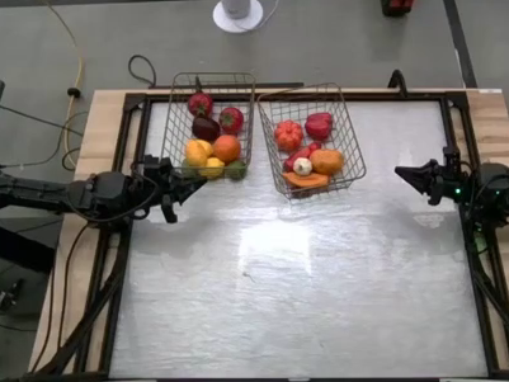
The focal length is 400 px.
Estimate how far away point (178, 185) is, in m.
0.868
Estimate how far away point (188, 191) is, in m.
0.895
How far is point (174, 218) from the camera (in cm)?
82.5
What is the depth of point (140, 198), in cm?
85.8
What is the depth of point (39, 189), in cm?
84.3
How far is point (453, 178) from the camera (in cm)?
85.3
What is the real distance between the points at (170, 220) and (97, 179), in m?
0.163
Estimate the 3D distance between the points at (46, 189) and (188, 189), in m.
0.291
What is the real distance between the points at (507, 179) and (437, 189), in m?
0.130
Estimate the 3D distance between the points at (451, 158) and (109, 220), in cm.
75.7
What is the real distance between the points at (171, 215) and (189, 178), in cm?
11.1
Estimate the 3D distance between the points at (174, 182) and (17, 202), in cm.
35.0
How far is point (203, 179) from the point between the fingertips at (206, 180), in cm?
0.9
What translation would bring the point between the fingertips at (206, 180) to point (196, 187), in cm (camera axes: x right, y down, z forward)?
-2.0, 1.3, -1.2
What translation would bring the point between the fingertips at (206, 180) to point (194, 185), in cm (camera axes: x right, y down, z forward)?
-2.2, 1.0, -1.5
